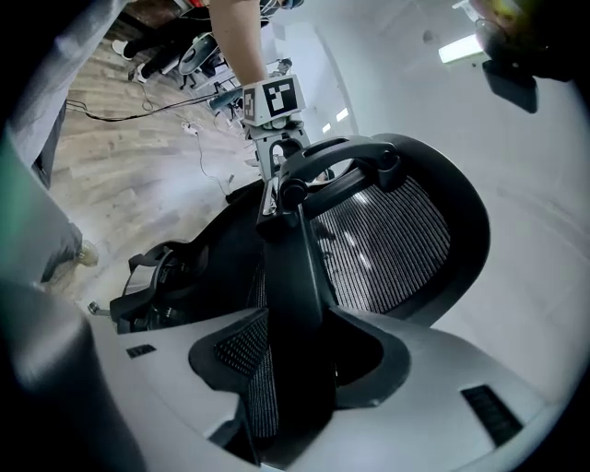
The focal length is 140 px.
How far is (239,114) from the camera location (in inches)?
115.33

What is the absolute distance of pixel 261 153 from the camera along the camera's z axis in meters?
0.236

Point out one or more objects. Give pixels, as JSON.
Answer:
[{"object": "frame bar", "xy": [300, 268]}]

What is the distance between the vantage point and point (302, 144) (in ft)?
0.854
